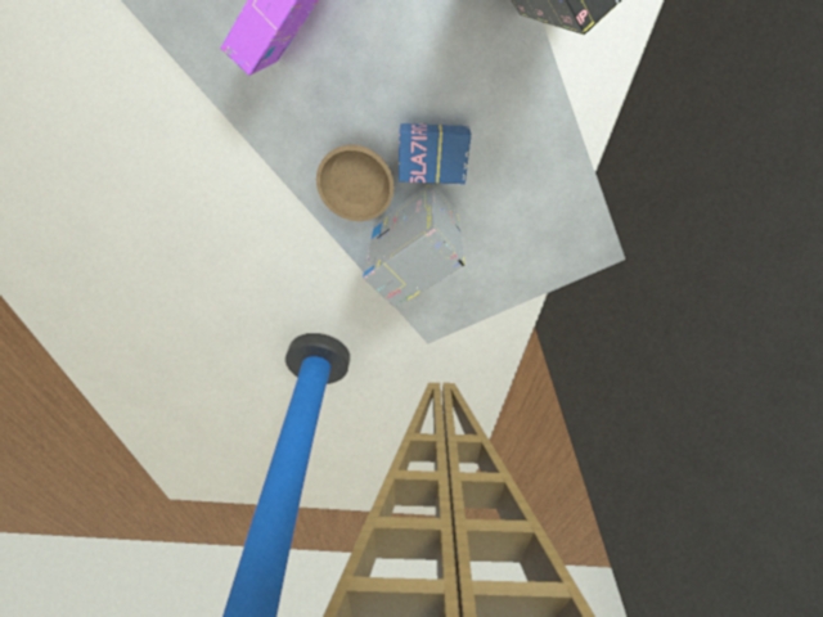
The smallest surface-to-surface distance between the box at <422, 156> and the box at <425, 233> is 6 millimeters.
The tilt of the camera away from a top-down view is 41 deg.
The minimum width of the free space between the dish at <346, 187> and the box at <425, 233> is 10 millimeters.
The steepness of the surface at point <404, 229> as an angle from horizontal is 90 deg.
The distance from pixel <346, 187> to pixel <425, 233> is 121 millimeters.
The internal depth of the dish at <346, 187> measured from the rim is 17 millimeters.
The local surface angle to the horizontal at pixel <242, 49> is 0 deg.
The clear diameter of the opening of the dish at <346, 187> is 66 millimeters.
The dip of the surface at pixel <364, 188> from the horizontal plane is 0 deg.
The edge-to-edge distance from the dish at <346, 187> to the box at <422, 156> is 6 millimeters.
